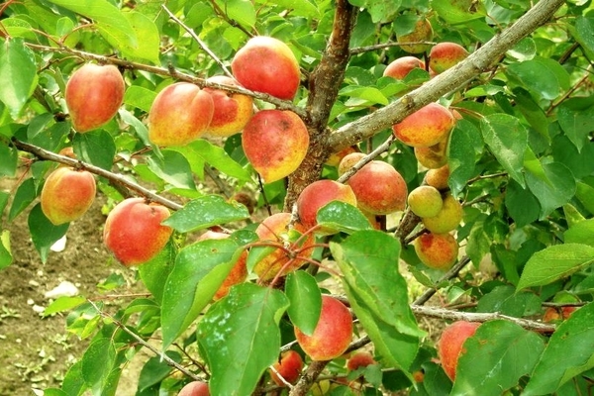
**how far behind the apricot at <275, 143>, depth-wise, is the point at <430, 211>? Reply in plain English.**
The point at <430, 211> is farther from the camera than the apricot at <275, 143> by 271 millimeters.

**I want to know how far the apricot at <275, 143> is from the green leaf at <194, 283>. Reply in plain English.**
The distance of the apricot at <275, 143> from the green leaf at <194, 283> is about 125 millimeters.

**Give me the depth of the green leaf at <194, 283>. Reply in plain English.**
The green leaf at <194, 283> has a depth from the camera of 709 millimeters.

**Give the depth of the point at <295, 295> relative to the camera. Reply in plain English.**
The range from the camera to the point at <295, 295> is 707 millimeters.

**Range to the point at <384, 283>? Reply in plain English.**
The point at <384, 283> is at a depth of 671 millimeters.

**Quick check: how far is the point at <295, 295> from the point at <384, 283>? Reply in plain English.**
A string stretched from the point at <295, 295> to the point at <384, 283> would measure 64 millimeters.

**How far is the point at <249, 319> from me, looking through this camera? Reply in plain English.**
The point at <249, 319> appears at a camera distance of 684 millimeters.

